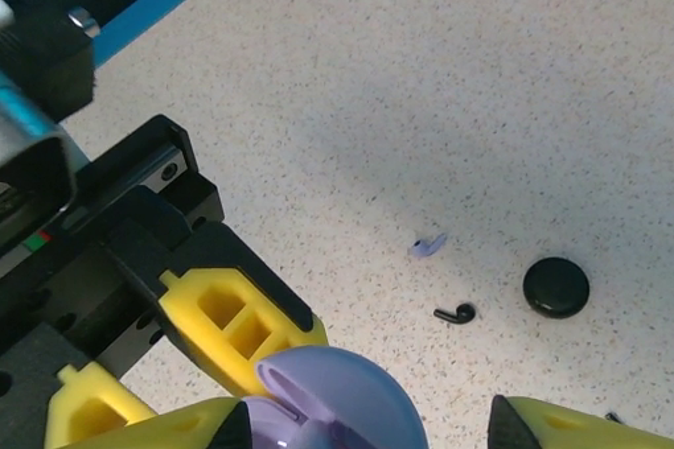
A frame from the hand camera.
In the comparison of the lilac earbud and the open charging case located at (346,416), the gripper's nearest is the open charging case.
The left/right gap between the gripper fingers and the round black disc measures 0.147 m right.
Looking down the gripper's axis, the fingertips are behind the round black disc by 0.267 m.
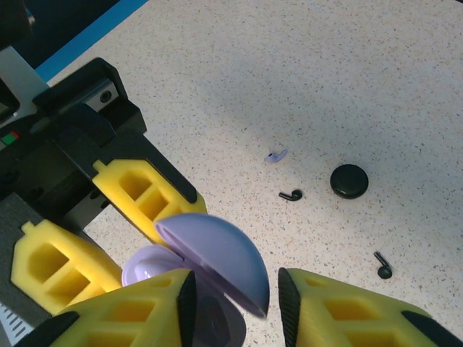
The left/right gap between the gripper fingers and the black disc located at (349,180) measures 0.154 m right.
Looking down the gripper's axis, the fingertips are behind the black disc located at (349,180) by 0.270 m.
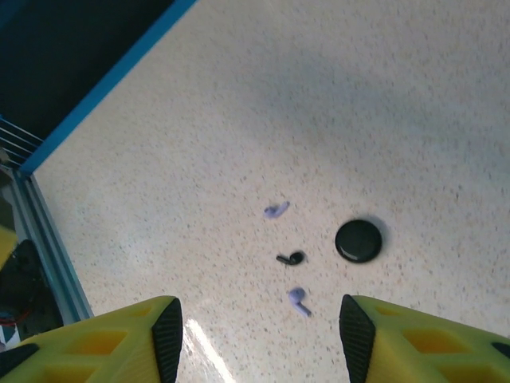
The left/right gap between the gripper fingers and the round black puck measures 0.105 m right.
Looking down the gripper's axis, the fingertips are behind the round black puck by 0.208 m.
